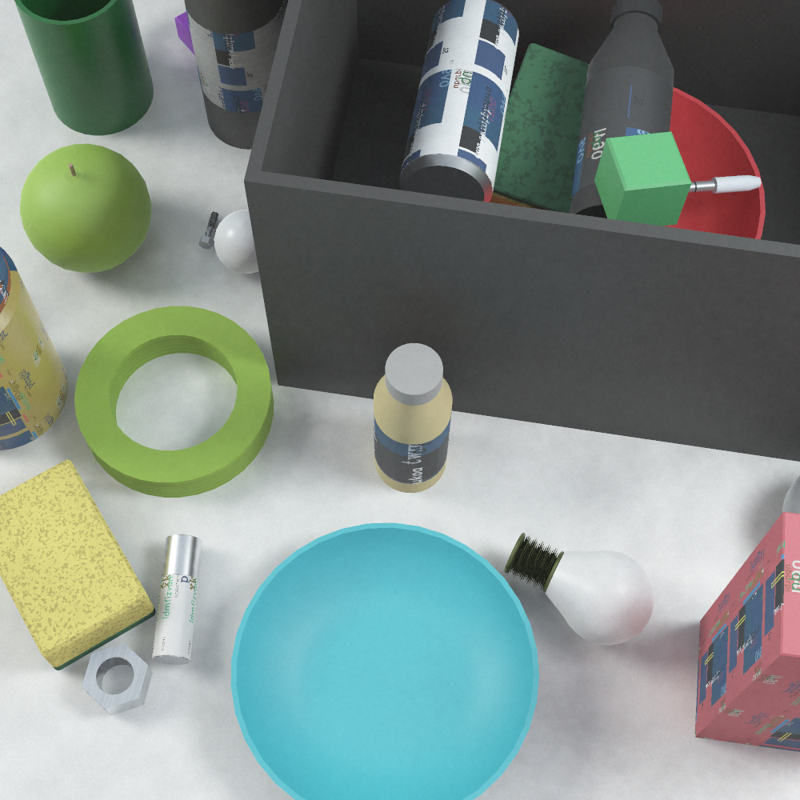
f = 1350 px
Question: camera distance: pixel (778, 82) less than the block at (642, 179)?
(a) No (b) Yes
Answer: (a) No

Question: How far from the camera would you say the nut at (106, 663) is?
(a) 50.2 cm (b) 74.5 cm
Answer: (b) 74.5 cm

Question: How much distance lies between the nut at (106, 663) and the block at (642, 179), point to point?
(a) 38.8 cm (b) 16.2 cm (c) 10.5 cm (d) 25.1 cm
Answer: (a) 38.8 cm

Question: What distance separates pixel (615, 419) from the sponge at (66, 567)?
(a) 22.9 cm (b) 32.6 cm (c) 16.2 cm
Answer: (b) 32.6 cm

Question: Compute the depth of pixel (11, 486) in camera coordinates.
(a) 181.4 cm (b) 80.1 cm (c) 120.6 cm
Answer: (b) 80.1 cm

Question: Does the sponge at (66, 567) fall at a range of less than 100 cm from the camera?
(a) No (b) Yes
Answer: (b) Yes

